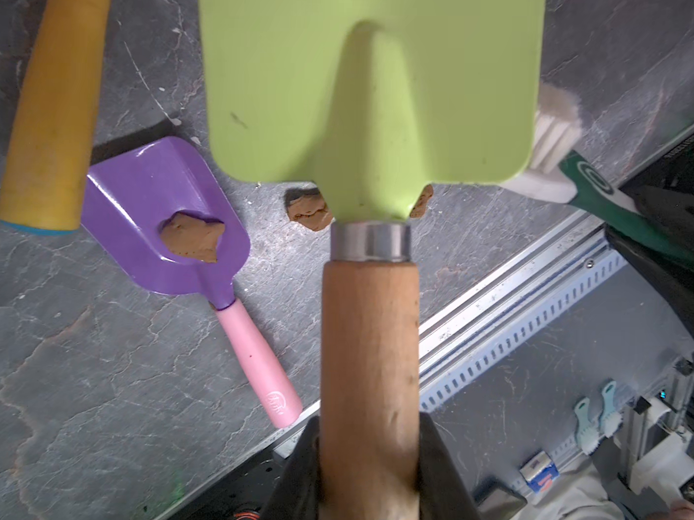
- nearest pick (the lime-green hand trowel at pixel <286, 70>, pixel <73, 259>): the lime-green hand trowel at pixel <286, 70>
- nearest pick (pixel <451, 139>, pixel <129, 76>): pixel <451, 139>
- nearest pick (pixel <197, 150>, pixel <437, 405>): pixel <197, 150>
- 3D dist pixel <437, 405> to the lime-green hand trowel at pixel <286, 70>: 39.3 cm
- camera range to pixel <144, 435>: 27.1 cm
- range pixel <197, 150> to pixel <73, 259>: 9.1 cm
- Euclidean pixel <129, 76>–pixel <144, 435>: 24.0 cm
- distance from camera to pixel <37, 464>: 25.3 cm
